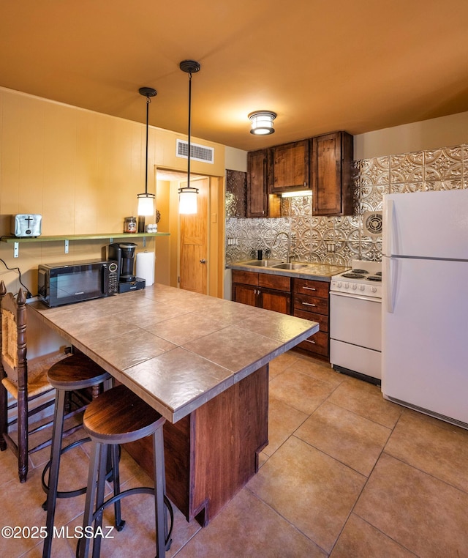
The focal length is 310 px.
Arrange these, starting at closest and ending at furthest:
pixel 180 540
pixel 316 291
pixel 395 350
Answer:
pixel 180 540 < pixel 395 350 < pixel 316 291

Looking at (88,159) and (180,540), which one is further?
(88,159)

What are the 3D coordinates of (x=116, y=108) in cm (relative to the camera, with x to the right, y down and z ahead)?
(-98, -142, 258)

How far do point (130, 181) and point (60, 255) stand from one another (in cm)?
96

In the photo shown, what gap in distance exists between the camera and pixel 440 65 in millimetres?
1921

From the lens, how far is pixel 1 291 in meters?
1.95

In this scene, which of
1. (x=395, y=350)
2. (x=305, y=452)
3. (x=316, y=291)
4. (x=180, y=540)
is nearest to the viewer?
(x=180, y=540)

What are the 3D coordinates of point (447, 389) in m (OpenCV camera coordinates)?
(1.56, 0.81, 2.28)

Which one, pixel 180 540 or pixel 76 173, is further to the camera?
pixel 76 173

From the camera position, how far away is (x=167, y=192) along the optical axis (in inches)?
207

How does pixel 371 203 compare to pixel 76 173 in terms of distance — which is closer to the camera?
pixel 76 173

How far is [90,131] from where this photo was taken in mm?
2656

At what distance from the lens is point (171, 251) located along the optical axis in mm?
5137

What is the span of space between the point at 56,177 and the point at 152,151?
98cm

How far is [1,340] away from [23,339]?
1.39 ft

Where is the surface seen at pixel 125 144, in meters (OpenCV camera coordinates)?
(-1.01, -1.25, 2.90)

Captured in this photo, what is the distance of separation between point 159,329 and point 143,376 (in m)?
0.55

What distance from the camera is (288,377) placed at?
3.05m

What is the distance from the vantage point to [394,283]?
2449mm

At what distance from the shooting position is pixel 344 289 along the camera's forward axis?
302cm

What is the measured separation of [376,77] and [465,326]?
5.89 feet

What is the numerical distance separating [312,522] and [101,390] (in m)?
1.40

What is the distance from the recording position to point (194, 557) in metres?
1.37
